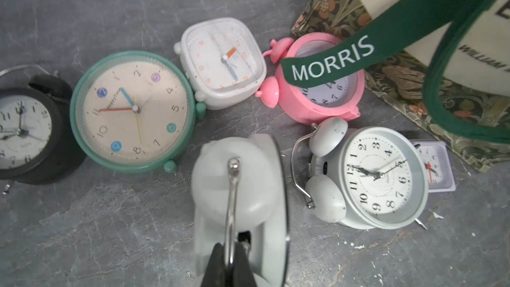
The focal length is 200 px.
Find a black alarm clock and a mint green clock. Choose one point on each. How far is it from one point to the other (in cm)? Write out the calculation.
Black alarm clock: pixel (17, 144), depth ≈ 18.8 cm
Mint green clock: pixel (134, 109), depth ≈ 21.1 cm
Offset across the image ≈ 10.5 cm
Depth offset = 21.1 - 18.8 = 2.3 cm
Distance = √(offset across the image² + depth offset²) = √(10.5² + 2.3²) = 10.7 cm
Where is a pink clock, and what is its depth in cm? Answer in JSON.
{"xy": [319, 102], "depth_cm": 25.0}
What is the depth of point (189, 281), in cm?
21.6
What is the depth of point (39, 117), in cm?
19.3
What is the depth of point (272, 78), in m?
0.25
